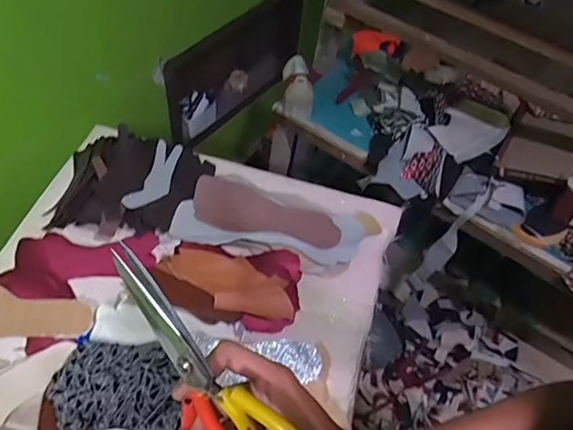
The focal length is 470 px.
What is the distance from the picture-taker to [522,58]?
40.88 inches

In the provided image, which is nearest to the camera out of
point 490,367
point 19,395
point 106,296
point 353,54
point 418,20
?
point 19,395

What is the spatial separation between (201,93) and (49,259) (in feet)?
2.976

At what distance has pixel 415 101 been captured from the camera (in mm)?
1153

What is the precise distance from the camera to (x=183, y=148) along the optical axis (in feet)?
2.759

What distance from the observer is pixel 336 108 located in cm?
119.2

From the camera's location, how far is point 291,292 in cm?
77.4

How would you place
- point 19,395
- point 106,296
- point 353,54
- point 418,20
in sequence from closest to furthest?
point 19,395, point 106,296, point 418,20, point 353,54

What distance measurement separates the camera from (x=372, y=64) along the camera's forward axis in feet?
4.012

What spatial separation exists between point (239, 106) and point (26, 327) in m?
1.217

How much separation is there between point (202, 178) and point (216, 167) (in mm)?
62

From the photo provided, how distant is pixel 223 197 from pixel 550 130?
0.783m

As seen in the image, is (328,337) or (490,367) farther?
(490,367)

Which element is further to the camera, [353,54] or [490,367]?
[490,367]

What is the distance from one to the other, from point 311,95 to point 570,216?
614 millimetres

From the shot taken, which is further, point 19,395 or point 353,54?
point 353,54

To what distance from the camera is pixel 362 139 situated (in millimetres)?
1143

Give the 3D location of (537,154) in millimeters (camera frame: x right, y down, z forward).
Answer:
(567, -137, 1095)

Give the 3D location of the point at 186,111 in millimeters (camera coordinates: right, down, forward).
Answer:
(-319, -330, 1491)

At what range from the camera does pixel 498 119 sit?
3.808ft

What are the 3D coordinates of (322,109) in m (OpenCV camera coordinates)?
(0.089, -0.260, 1.171)

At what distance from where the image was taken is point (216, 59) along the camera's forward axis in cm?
150.6

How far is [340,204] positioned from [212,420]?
1.963 ft
